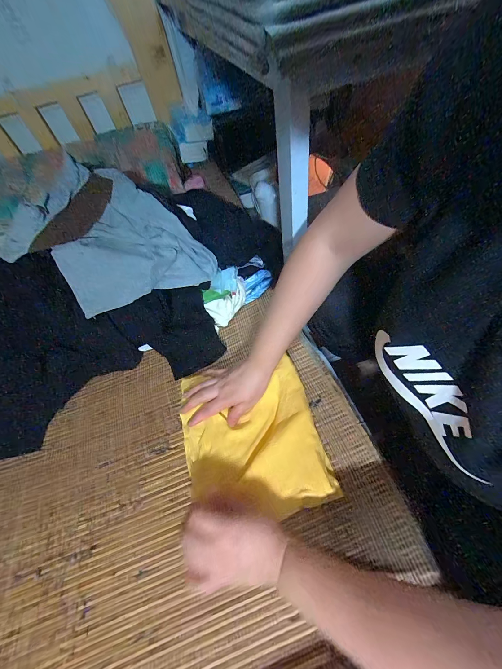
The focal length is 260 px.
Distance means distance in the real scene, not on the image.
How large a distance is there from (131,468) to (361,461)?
35.7 cm

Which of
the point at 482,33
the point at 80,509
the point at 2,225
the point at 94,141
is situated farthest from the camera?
the point at 94,141

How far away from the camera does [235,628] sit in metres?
0.311

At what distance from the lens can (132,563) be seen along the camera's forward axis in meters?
0.359

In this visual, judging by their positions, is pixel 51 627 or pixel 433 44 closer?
pixel 433 44

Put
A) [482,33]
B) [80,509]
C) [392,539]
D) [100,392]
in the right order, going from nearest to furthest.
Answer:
[482,33]
[392,539]
[80,509]
[100,392]

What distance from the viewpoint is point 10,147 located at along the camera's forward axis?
33.61 inches

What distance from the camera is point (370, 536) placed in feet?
1.070

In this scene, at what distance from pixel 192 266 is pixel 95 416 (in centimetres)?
33.3

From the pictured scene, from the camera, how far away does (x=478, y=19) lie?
24.0 centimetres

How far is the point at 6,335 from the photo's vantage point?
1.684ft

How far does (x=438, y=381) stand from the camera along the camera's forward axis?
23.4 centimetres

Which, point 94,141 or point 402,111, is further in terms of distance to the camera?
point 94,141

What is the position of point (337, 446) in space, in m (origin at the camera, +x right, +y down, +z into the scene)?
(0.128, 0.165, 0.390)

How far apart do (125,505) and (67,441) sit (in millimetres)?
166

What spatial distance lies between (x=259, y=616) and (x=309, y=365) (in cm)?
33.0

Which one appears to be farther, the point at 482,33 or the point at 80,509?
the point at 80,509

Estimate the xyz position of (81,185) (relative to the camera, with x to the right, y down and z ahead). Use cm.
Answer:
(-30.6, -26.9, 47.6)

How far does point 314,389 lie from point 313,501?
0.521 feet

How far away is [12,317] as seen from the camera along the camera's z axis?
0.509 meters

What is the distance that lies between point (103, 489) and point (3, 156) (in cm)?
111.9

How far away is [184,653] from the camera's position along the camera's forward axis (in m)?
0.305

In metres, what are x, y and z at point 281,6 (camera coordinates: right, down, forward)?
(0.023, -0.253, 0.204)
